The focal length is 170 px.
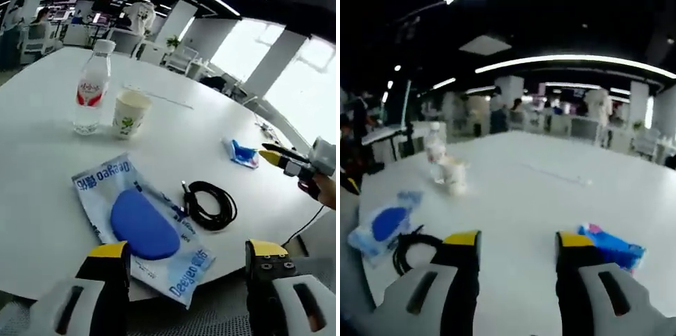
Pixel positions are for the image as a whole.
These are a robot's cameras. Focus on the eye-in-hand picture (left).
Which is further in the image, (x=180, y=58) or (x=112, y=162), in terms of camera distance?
(x=180, y=58)

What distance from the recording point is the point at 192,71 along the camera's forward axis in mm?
2976

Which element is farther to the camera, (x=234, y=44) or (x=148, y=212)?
(x=234, y=44)

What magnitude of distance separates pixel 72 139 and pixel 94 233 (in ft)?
0.589

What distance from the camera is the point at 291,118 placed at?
6.259 feet

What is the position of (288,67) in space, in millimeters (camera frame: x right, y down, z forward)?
(1981, -1755, 1839)

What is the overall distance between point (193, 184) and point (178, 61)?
328.9 centimetres

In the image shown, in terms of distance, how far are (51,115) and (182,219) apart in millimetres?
344

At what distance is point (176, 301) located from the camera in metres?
0.140

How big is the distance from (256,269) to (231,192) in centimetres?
30.7

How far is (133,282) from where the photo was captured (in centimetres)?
15.8

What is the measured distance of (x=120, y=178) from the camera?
24.2cm

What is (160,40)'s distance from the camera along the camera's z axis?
155.24 inches

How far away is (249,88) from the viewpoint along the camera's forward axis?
2.617m

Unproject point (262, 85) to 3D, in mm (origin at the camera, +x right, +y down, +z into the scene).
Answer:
(1645, -1512, 2337)

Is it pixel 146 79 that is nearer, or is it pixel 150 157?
pixel 150 157

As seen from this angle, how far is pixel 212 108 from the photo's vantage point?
76.9cm
